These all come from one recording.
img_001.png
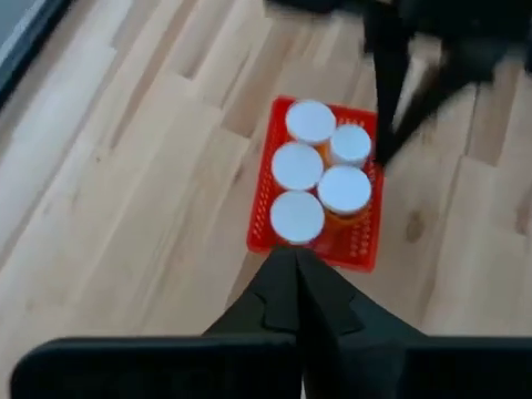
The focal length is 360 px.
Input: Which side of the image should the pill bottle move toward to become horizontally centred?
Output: left
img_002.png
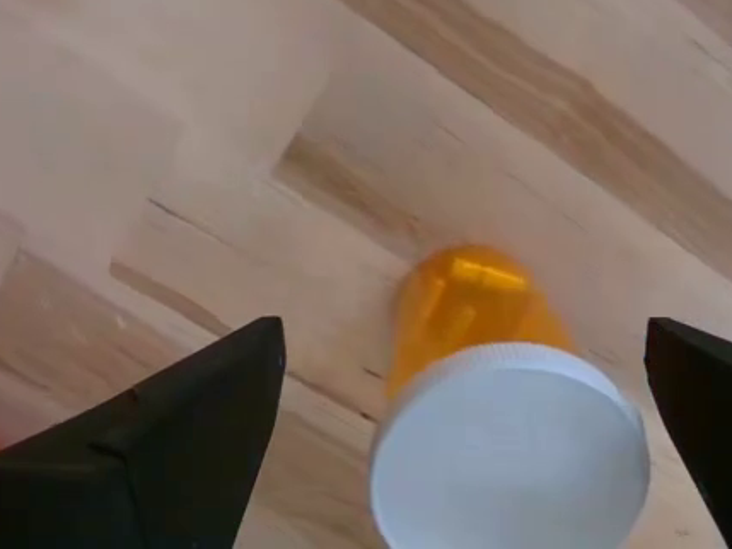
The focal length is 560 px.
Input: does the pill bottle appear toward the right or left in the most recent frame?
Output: right
